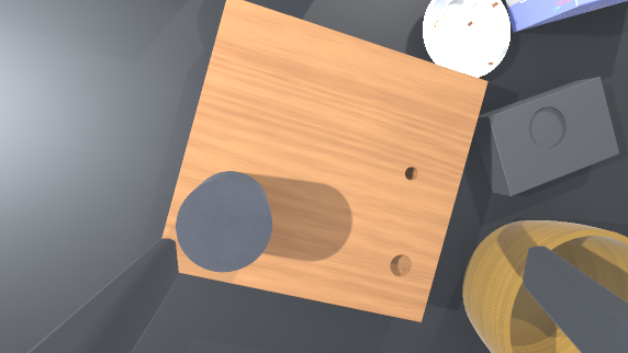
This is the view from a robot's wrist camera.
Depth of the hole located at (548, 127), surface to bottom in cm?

0.3

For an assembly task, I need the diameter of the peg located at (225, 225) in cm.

5.3

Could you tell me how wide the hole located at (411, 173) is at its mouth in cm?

1.0

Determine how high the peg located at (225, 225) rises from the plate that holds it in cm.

4.8

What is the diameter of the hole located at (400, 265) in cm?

1.7

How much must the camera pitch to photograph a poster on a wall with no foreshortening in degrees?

79

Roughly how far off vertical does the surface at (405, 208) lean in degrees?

90

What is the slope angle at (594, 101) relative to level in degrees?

0

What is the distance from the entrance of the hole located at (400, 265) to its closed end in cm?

0.7

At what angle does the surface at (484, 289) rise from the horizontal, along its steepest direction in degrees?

84

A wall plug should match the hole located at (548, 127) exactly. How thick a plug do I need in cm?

3.5

